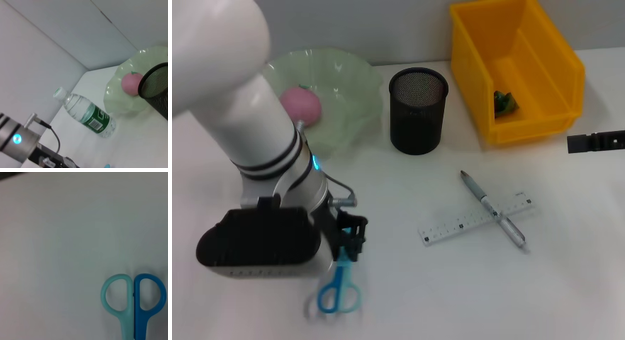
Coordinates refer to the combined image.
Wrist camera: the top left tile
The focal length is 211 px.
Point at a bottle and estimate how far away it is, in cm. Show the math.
Location: (87, 113)
Endpoints: (55, 91), (114, 131)
Size in the image = sqrt((114 - 55)^2 + (131 - 91)^2) = 71 px
Real size: about 18.3 cm
Distance = focal length * real size / size in the image = 211 * 18.3 / 71 = 54.4 cm
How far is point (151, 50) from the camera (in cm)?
57.8
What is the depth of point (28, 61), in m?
0.90
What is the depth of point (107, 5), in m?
0.56
